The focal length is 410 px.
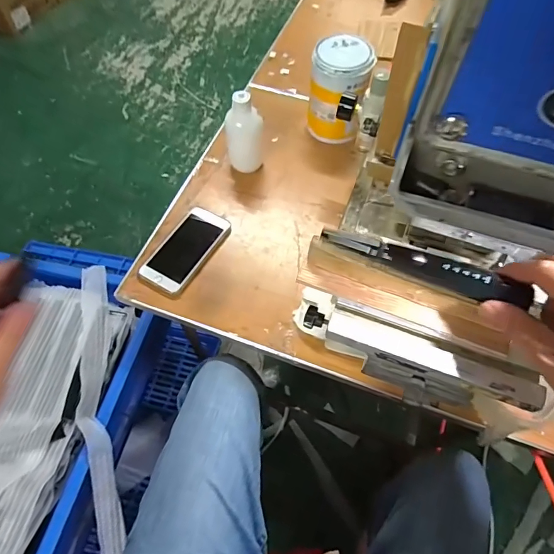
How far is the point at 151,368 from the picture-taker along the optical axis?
785mm

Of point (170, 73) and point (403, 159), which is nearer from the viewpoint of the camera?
point (403, 159)

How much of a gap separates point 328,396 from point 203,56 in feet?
5.855

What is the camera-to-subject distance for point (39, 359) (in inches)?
25.21

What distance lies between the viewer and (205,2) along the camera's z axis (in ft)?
7.649

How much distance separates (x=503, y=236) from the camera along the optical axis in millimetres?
174

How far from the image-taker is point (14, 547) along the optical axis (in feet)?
1.724

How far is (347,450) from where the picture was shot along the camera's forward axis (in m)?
1.158

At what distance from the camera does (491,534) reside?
104.9 cm

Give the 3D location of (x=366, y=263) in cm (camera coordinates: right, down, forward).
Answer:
(8.2, -1.2, 37.7)

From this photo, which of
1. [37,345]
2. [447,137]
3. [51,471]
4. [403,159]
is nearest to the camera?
[447,137]

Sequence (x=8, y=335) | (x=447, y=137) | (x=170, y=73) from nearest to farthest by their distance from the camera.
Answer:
(x=447, y=137) → (x=8, y=335) → (x=170, y=73)

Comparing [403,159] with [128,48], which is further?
[128,48]

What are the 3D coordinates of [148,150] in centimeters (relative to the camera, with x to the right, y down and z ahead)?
(-54.7, -54.1, 175.2)

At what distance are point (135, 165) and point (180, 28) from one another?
0.983m

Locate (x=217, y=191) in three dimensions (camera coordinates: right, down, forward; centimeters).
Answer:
(-10.8, -15.5, 74.6)

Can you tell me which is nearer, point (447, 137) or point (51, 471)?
point (447, 137)

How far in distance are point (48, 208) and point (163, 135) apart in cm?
56.1

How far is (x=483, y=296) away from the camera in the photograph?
33.8cm

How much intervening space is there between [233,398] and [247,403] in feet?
0.071

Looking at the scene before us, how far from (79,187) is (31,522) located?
1.326 m

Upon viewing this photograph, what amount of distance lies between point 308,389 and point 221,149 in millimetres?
762

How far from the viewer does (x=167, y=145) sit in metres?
1.749
